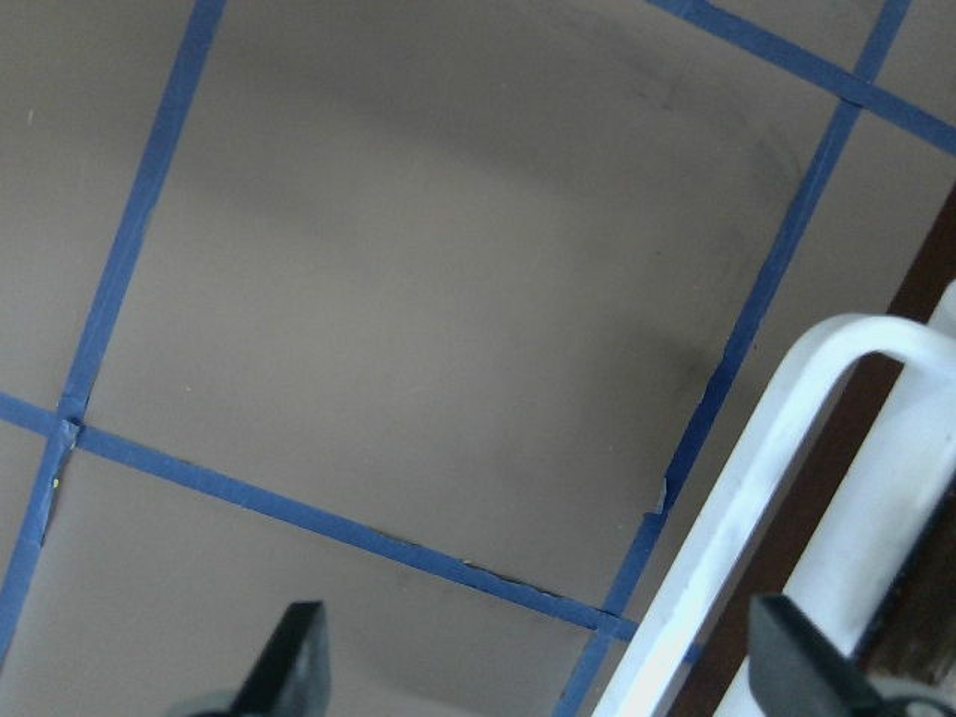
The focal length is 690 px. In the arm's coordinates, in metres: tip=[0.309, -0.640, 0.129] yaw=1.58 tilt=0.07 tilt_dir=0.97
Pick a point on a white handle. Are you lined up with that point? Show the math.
White handle: at (755, 478)
Spot straight below the gripper: (493, 458)
Offset right in the image ~ 0.046 m
Offset up in the image ~ 0.035 m, after correcting for the viewing angle (in raw pixels, the point is below the landing spot)
Image right, in the arm's axes = (cos(yaw), sin(yaw)) = (cos(1.58), sin(1.58)) = (-0.009, 1.000)
Image up, in the arm's axes = (-sin(yaw), cos(yaw)) = (-1.000, -0.009)
Move = offset right * image right + offset up * image up = 0.046 * (-0.009, 1.000) + 0.035 * (-1.000, -0.009) = (-0.035, 0.046) m
Target = tip + move = (0.309, -0.640) + (-0.035, 0.046) = (0.274, -0.594) m
Distance to move = sqrt((-0.035)**2 + 0.046**2) = 0.058 m
Lined up (within 0.02 m)? 0.058 >= 0.02, so no
